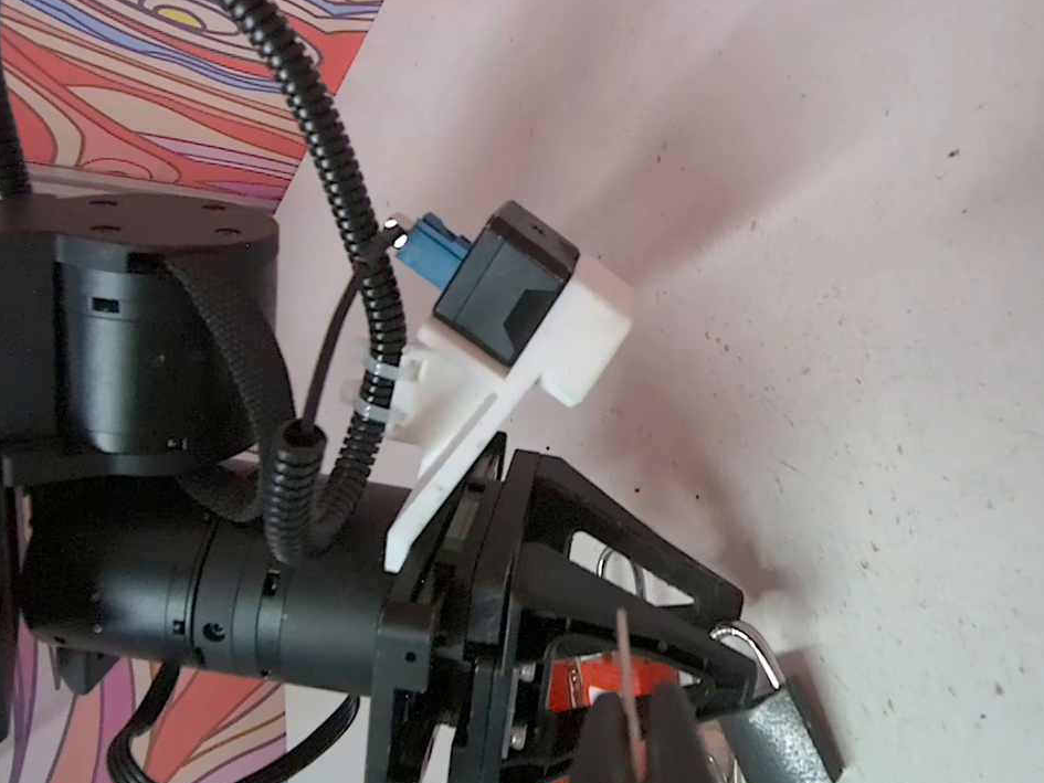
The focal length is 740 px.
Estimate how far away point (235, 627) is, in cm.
20.2
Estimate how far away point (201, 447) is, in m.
0.20
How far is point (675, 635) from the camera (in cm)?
20.7
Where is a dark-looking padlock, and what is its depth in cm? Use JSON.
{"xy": [791, 766], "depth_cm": 22.4}
